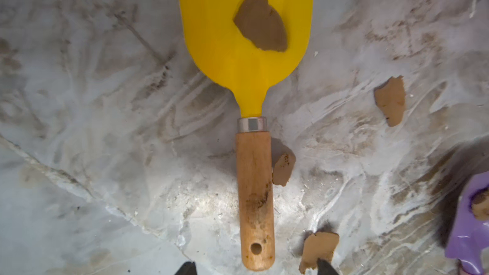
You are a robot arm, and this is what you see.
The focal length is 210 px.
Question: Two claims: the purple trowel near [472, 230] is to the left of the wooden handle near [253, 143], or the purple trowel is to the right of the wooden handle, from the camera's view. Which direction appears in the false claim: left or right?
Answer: Left.

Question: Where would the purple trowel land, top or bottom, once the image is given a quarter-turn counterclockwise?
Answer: Top.

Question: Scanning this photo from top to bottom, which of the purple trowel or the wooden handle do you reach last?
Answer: The purple trowel.

